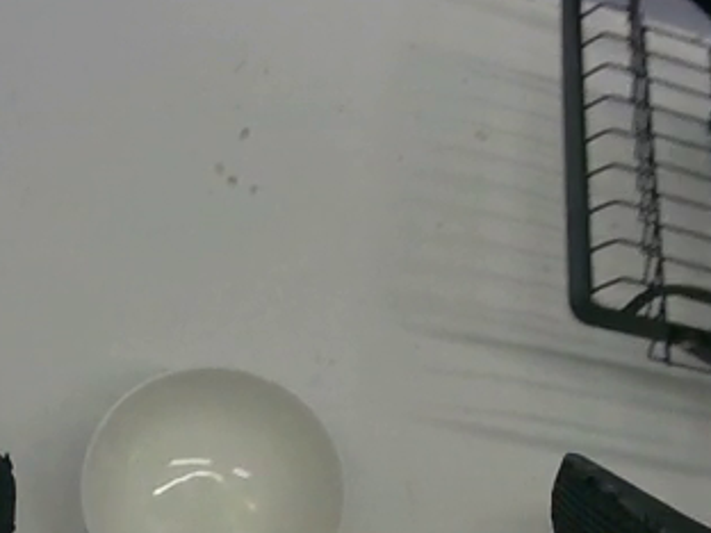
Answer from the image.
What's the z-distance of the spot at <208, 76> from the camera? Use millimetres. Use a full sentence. The z-distance from the camera to the spot at <208, 76> is 583 millimetres.
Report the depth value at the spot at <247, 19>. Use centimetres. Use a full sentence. The range from the camera to the spot at <247, 19> is 62 centimetres.
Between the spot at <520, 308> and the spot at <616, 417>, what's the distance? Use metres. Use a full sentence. The spot at <520, 308> and the spot at <616, 417> sit about 0.09 metres from each other.
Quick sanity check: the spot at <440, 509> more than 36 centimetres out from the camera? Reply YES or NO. YES.
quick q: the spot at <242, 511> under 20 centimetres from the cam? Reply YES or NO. NO.
